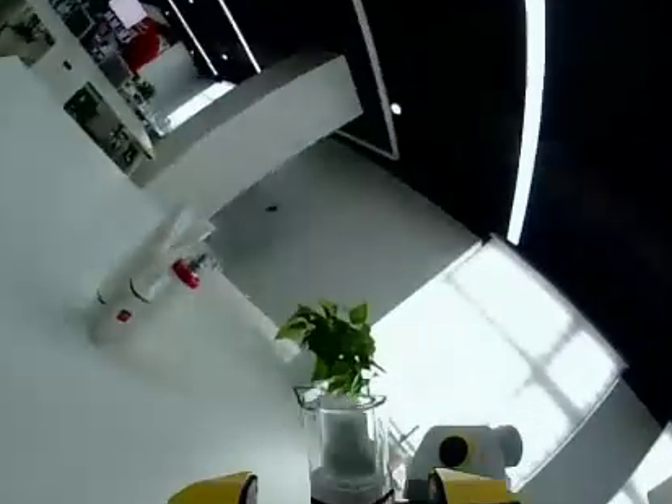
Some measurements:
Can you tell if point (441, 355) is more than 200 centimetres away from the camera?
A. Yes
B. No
A
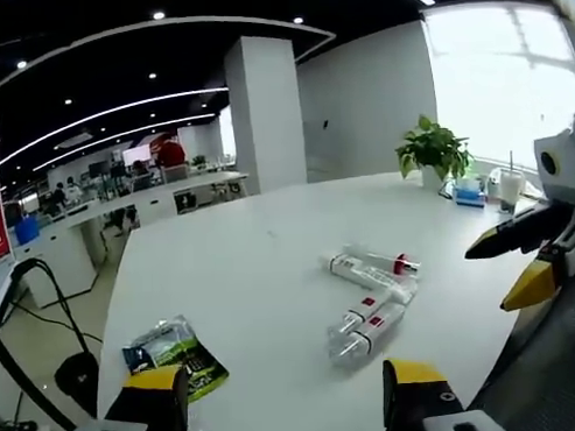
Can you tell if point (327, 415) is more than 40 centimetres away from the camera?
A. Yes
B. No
B
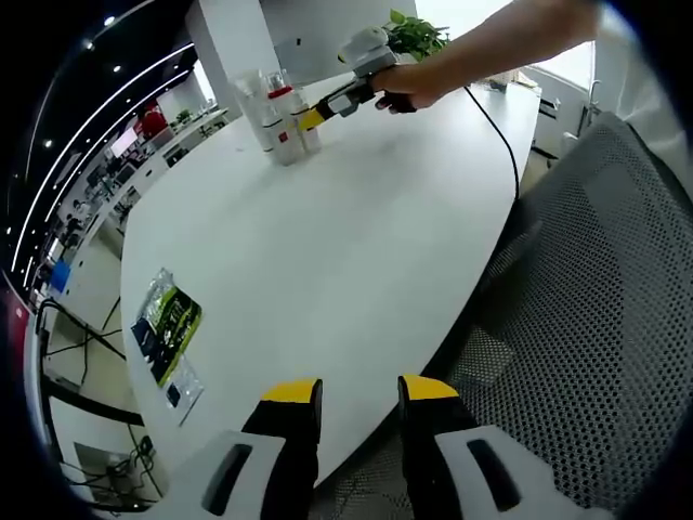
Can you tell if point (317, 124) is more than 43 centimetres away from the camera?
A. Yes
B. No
B
